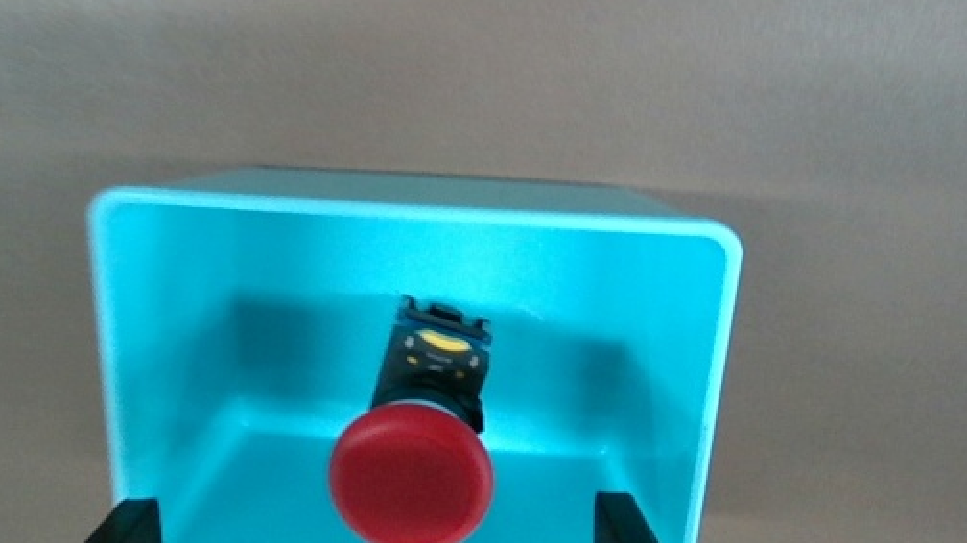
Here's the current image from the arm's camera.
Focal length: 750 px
If the jaws kept going straight ahead, would they pass within 0.03 m of the blue bin @ [712, 338]? True or false? Answer: false
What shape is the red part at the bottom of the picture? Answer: Round
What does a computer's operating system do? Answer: It manages the hardware and lets other programs run.
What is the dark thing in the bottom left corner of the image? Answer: A gripper fingertip
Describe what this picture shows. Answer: A push button with a big red cap and a black body is in an open light blue bin on a grey-brown surface, with dark gripper tips at the bottom edge.
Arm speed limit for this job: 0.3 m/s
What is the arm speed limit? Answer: 0.3 m/s
